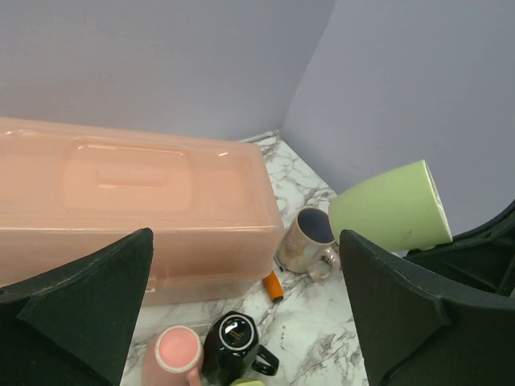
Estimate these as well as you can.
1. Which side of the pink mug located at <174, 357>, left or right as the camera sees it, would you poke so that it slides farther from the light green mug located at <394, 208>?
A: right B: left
A: right
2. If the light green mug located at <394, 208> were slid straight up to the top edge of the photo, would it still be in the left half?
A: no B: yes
A: no
